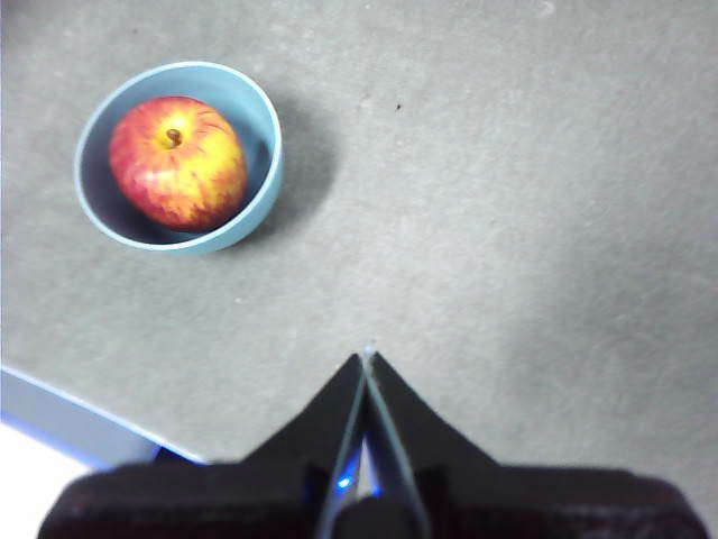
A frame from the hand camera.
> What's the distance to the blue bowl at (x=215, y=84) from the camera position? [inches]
The depth is 12.5 inches.
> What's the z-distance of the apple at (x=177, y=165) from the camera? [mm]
Looks like 273 millimeters.
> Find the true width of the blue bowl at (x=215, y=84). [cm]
I'd estimate 11.7 centimeters.
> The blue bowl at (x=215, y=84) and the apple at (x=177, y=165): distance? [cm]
About 7.4 centimeters.
